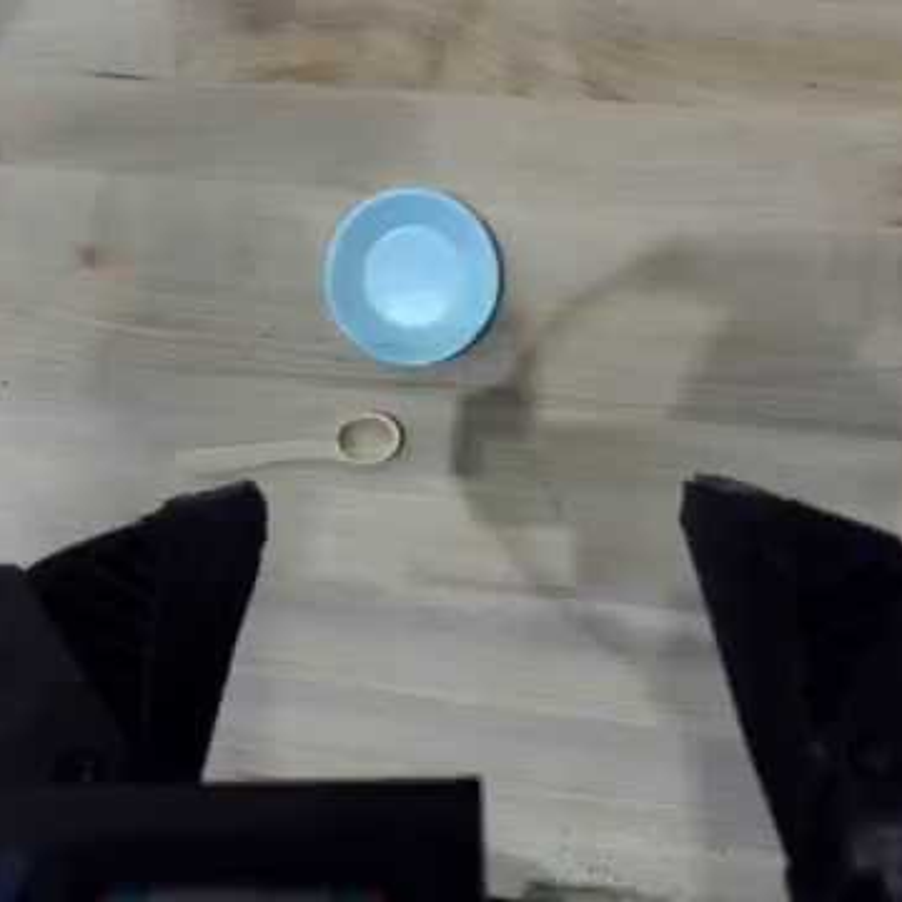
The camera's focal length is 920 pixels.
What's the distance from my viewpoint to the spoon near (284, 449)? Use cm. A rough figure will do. 44 centimeters, roughly.
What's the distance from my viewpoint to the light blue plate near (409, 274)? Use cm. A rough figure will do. 42 centimeters, roughly.
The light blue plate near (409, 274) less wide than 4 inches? Yes.
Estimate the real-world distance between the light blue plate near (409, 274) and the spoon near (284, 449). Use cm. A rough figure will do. ~10 centimeters
